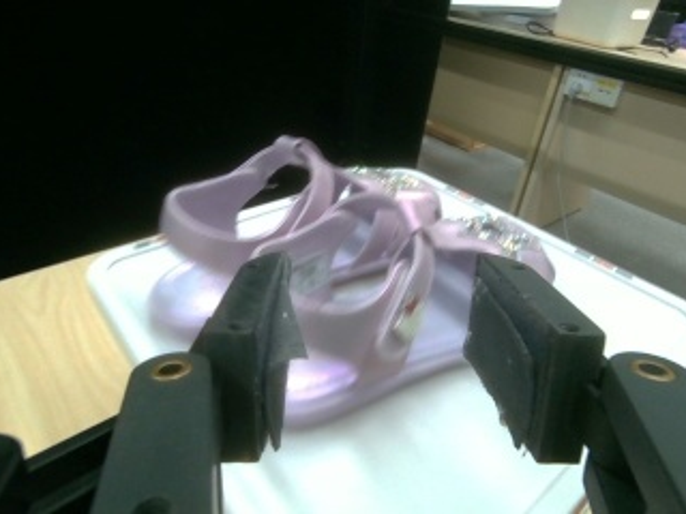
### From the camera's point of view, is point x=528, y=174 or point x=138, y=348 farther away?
Point x=528, y=174

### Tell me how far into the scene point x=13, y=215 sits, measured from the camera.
About 775mm

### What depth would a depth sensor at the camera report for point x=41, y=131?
About 757mm

